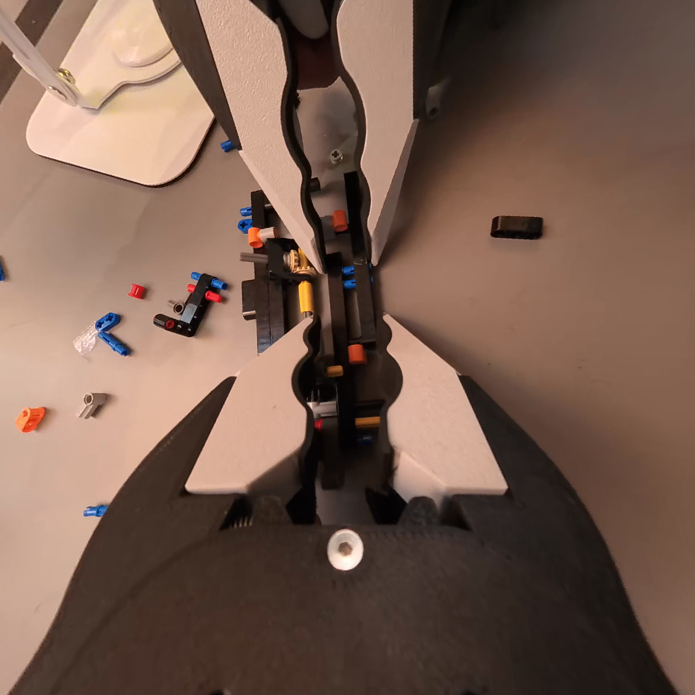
Camera distance of the surface at (686, 206)? (Unit: m)
0.137m
How far do you reckon the surface at (42, 488) is from the surface at (202, 496)? (Unit: m)
0.199m
Report the point-to-point distance between the surface at (155, 270) and the surface at (686, 206). (Unit: m)
0.290m
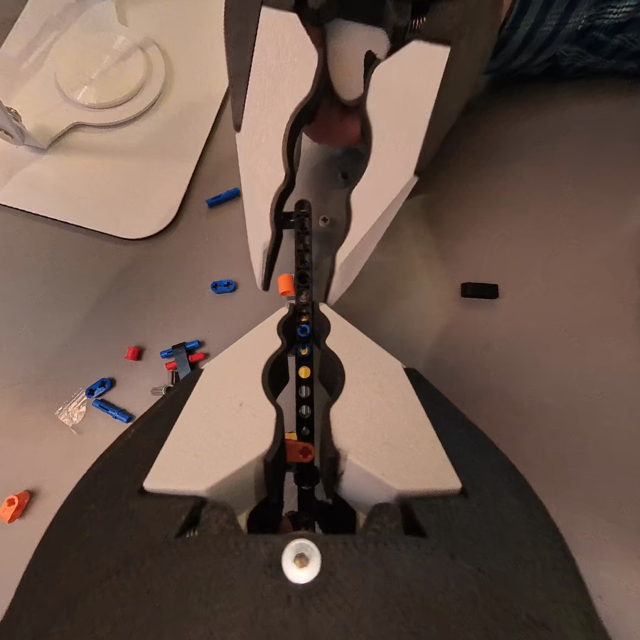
Camera distance of the surface at (341, 444)? (Unit: m)
0.071m
How far do you reckon the surface at (16, 330) is from the surface at (341, 444)? (Unit: m)
0.230m
Report the point-to-point distance between the surface at (306, 607) and the surface at (201, 236). (Unit: m)
0.213m
